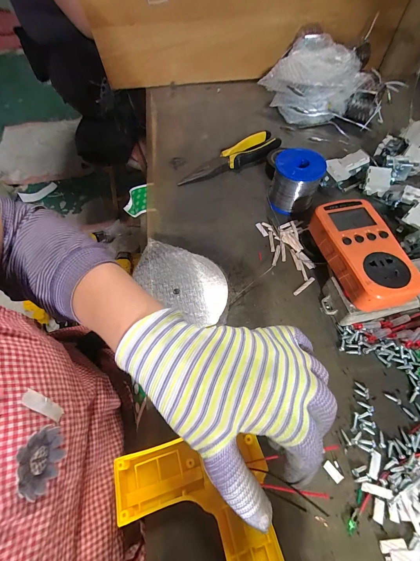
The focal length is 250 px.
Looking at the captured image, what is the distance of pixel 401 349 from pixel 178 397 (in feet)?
0.824

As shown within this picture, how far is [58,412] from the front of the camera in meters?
0.174

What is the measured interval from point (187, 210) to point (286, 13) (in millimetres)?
584

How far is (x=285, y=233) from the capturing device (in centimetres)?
35.1

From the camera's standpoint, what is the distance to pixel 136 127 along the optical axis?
2.452 feet

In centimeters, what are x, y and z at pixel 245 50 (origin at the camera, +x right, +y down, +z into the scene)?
(8.9, -56.8, 61.8)

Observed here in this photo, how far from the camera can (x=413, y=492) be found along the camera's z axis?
8.29 inches

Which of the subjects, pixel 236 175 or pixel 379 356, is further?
pixel 236 175

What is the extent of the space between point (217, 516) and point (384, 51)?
877 mm

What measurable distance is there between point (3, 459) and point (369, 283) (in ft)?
0.973

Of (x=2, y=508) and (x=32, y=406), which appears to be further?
(x=32, y=406)

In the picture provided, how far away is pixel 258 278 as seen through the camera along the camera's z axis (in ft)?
1.034

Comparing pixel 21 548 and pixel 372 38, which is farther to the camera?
pixel 372 38

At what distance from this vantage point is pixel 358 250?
0.846 ft

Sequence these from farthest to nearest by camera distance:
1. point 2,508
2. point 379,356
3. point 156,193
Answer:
1. point 156,193
2. point 379,356
3. point 2,508

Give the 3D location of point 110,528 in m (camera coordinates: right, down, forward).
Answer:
(-0.083, 0.206, 0.209)

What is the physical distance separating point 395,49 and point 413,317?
0.645 m

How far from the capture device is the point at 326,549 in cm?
19.7

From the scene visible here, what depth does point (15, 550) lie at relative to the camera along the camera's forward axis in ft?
0.442

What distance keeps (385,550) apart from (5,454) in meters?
0.281

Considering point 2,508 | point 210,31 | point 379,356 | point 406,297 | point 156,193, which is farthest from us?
point 210,31

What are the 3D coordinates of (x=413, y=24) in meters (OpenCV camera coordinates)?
(0.423, -0.529, 0.519)

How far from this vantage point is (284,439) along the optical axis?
5.43 inches
